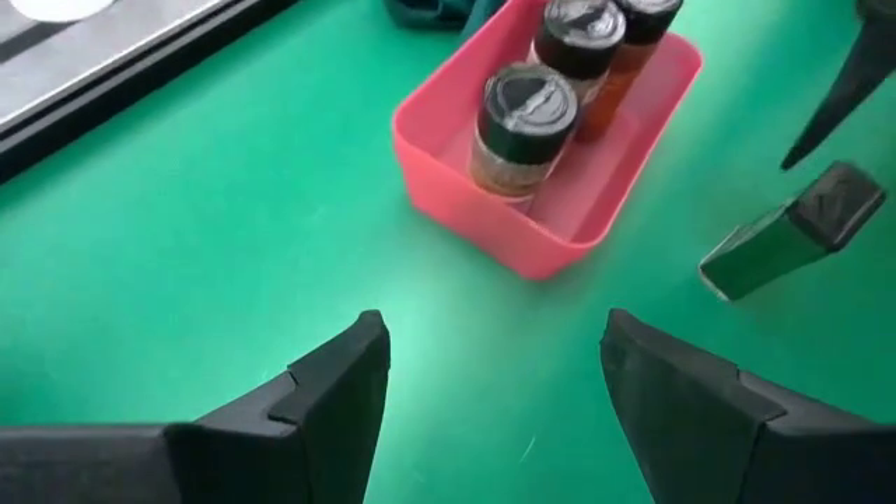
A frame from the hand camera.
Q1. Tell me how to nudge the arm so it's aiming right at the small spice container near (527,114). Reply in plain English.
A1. To center the small spice container near (527,114) on the tool axis, the gripper moves 0.022 metres to the right and 0.046 metres up.

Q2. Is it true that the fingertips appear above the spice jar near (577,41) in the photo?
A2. No.

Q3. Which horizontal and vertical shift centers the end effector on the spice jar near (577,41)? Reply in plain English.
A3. To aim the arm at the spice jar near (577,41), jog it 0.051 metres to the right and 0.079 metres up.

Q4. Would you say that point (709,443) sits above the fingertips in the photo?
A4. No.

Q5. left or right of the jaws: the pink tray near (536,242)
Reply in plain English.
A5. Compared with the jaws, the pink tray is off to the right.

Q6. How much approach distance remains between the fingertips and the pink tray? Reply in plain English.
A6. The pink tray lies ahead of the gripper tips, along the gripper axis, by 0.127 metres.

